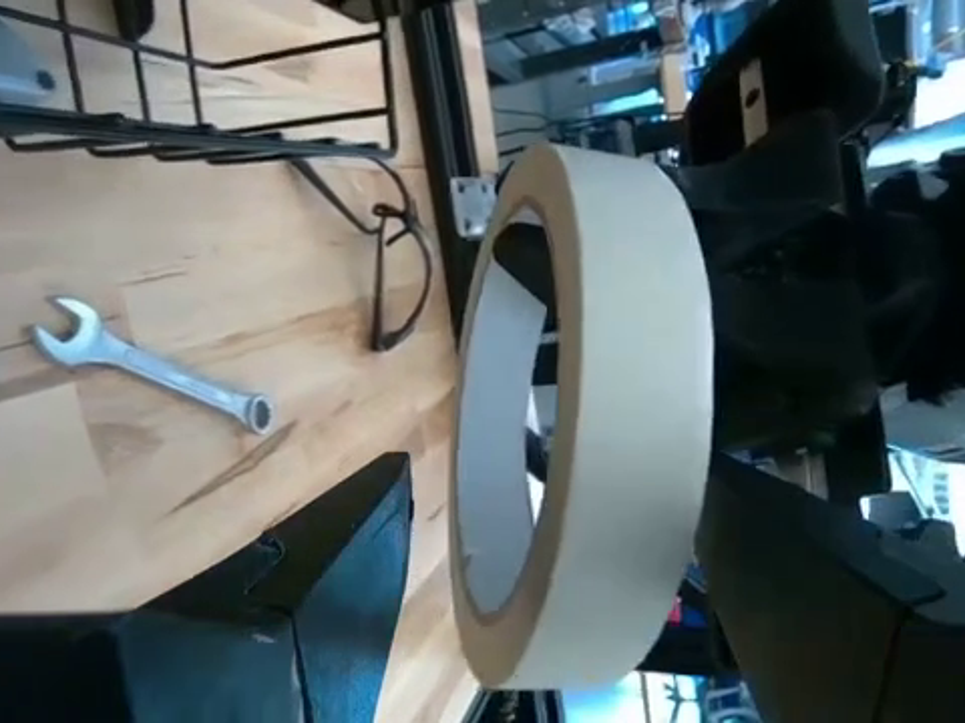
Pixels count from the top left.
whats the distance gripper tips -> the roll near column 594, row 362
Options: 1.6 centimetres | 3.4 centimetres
3.4 centimetres
